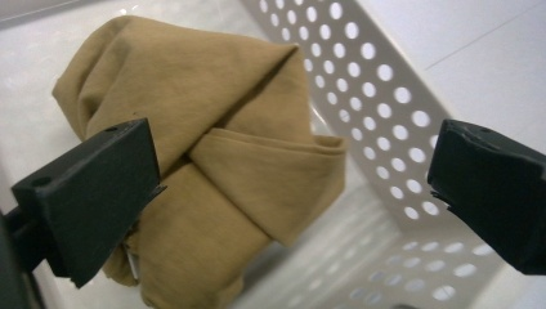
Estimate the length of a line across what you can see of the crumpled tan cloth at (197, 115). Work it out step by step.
Actual span ≈ 11.1 cm
Opposite edges: (172, 25), (241, 267)
Span in the image = √((241 - 172)² + (267 - 25)²) = 252 px
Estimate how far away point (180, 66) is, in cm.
11.5
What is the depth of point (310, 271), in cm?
17.1
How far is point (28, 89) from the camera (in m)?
0.177
